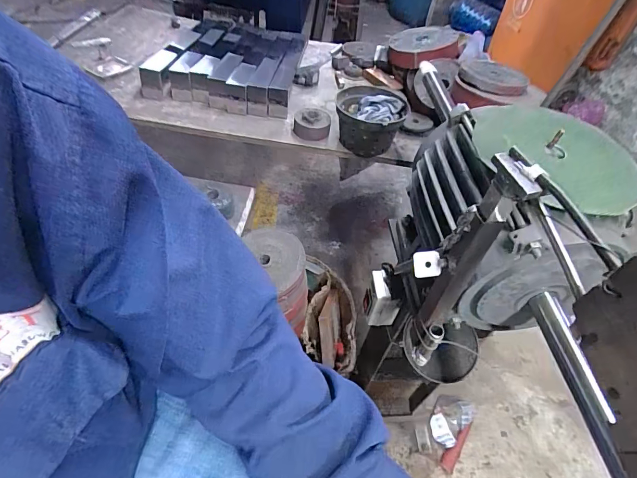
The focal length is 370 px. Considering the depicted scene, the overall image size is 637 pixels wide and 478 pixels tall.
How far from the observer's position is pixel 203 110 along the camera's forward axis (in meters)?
0.970

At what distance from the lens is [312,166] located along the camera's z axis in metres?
1.949

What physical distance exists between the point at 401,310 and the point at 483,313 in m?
0.201

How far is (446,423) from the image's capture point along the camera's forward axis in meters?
1.129

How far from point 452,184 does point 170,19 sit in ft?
4.434

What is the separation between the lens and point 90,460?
279mm

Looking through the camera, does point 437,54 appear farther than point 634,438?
Yes

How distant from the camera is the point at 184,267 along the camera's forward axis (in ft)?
0.894

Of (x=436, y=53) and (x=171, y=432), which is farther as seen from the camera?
(x=436, y=53)

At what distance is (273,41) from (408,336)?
1.236 meters

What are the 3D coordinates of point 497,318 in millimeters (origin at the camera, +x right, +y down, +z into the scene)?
(233, 103, 471)

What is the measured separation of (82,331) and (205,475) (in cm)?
21.2

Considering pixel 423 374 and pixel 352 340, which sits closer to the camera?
pixel 423 374

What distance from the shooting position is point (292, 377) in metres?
0.333

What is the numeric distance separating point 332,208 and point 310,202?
0.113 m

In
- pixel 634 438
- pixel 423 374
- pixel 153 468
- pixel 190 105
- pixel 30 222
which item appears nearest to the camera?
pixel 30 222

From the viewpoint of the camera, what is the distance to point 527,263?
38.7cm

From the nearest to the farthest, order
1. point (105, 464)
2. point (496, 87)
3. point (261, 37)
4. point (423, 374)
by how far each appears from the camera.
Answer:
point (105, 464) → point (423, 374) → point (496, 87) → point (261, 37)

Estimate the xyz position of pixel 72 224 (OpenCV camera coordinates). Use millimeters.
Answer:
(-125, -7, 193)

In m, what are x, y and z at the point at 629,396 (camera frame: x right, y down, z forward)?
(0.186, 0.094, 0.213)

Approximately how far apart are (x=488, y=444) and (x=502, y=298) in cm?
93.9

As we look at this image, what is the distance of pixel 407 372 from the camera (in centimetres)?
86.8

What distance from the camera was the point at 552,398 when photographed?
48.68 inches
